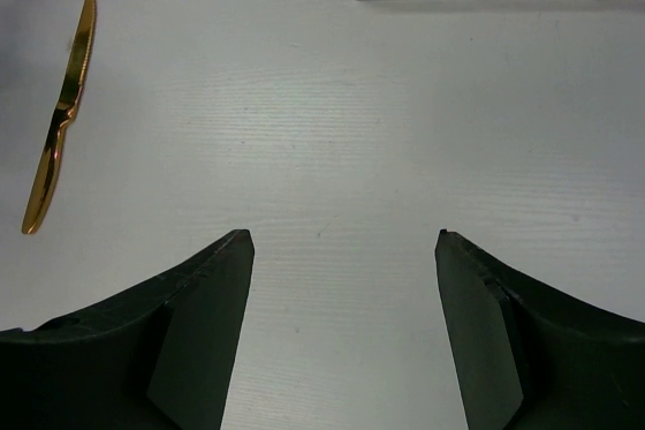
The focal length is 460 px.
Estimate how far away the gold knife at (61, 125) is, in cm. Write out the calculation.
Actual span ≈ 20.5 cm
Opposite edges: (31, 233), (96, 0)
Span in pixels = √((96 - 31)² + (233 - 0)²) = 242 px
Distance = focal length × actual span / span in pixels = 460 × 20.5 / 242 = 39.0 cm
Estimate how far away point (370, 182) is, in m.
0.317
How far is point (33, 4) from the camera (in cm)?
40.0
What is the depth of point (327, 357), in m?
0.312
